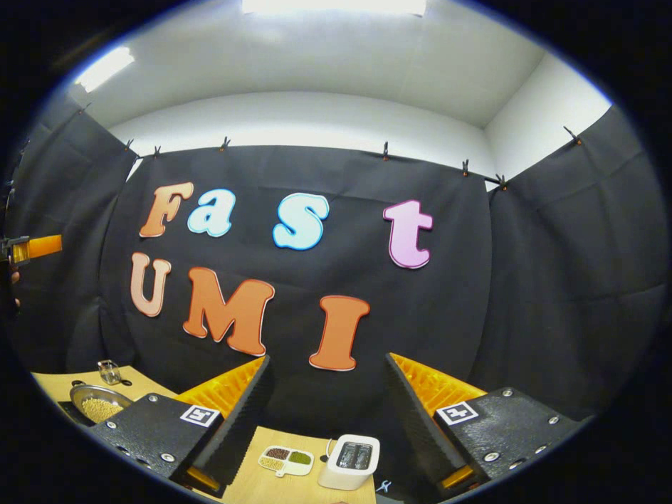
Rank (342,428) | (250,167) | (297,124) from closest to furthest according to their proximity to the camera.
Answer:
(342,428)
(250,167)
(297,124)

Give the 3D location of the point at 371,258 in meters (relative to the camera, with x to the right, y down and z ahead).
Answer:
(0.106, 0.020, 0.678)

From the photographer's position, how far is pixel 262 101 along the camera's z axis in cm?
139.4

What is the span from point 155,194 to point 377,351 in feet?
3.687

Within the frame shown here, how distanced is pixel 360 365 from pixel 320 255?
39.8 centimetres

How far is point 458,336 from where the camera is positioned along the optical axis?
0.588 m

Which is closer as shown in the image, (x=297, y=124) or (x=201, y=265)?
(x=201, y=265)

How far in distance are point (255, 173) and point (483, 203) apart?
2.833 ft

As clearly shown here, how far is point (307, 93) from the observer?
1430mm

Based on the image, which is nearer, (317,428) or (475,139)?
(317,428)

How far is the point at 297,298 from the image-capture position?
659mm

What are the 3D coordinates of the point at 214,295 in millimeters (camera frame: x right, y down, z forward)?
(-399, 159, 660)

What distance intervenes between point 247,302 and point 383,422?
25.10 inches

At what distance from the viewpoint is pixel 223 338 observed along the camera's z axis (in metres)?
0.633

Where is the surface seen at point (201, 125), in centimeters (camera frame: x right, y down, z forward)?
(-107.2, -117.5, 132.1)

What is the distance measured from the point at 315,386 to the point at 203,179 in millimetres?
953

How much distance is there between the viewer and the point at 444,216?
0.712m

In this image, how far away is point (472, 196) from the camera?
73.2 cm

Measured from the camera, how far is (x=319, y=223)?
0.705 meters

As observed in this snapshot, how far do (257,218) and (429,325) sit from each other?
66.1 centimetres

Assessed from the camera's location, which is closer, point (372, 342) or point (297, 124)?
point (372, 342)

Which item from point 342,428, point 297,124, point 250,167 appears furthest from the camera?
point 297,124

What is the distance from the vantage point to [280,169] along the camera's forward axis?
75.3cm
